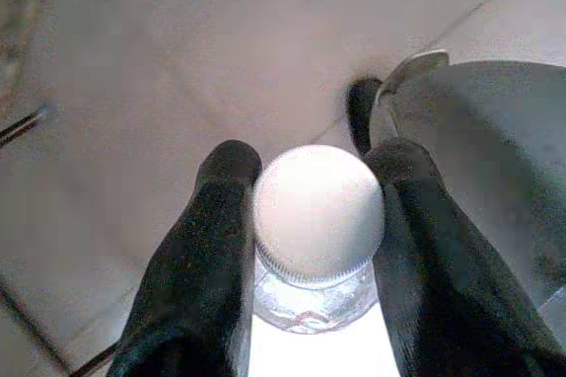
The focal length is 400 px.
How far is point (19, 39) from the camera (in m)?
0.609
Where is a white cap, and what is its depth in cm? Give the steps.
Pixel: (317, 199)
Opposite edges: (318, 145), (318, 287)
Size in the image = 287 − 145 = 142 px
Physical size ≈ 2.9 cm
Depth = focal length × physical size / size in the image = 400 × 2.9 / 142 = 8.2 cm
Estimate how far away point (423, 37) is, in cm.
56.0
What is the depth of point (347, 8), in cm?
56.0
